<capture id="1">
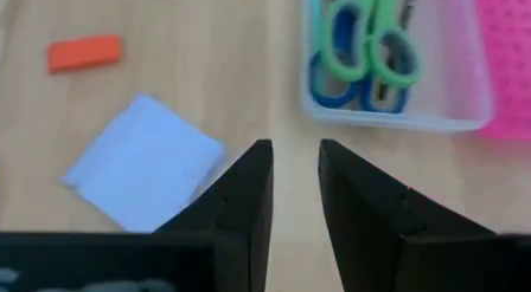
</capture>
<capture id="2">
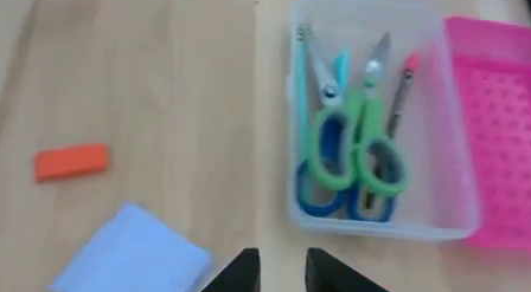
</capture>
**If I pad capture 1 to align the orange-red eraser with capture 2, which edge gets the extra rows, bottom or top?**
top

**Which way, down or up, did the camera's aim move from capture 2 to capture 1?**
down

